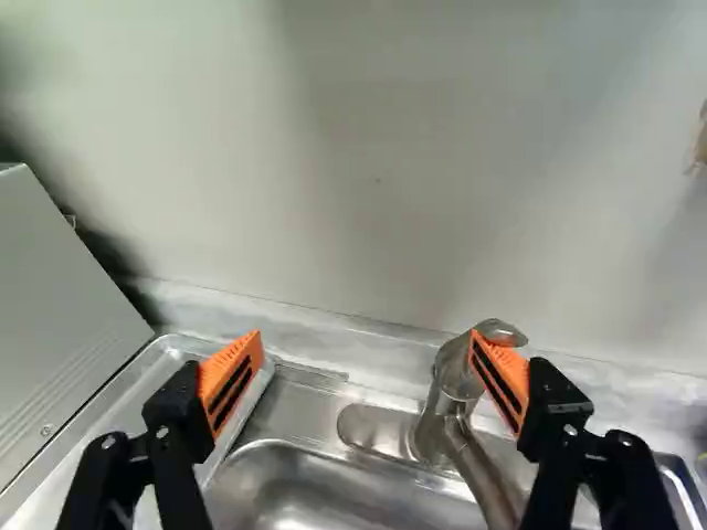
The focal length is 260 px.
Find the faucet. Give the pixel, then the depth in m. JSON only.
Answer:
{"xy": [449, 425], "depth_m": 0.240}

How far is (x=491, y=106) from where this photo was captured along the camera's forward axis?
0.199m

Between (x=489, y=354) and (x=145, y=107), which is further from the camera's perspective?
(x=145, y=107)

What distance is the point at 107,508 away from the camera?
0.083m

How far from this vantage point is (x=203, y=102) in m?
0.252

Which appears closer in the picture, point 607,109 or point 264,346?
point 607,109

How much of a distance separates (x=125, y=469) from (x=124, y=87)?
349 mm

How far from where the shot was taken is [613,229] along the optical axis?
0.751ft

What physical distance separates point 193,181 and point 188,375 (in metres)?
0.276

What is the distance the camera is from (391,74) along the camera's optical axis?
0.203 m

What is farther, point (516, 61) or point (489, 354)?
point (516, 61)

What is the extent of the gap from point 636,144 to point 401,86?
18.1cm

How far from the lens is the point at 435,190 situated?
9.81 inches

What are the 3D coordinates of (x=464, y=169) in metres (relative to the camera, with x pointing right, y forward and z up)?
(0.089, 0.231, 0.095)

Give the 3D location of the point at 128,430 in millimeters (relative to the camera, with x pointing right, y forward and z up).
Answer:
(-331, 364, -215)

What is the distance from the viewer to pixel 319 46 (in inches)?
7.98

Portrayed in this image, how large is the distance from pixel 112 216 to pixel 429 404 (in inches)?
20.27

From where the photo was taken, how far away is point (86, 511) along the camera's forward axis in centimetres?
7.7

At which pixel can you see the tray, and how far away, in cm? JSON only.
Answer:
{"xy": [166, 359], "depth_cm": 45.0}
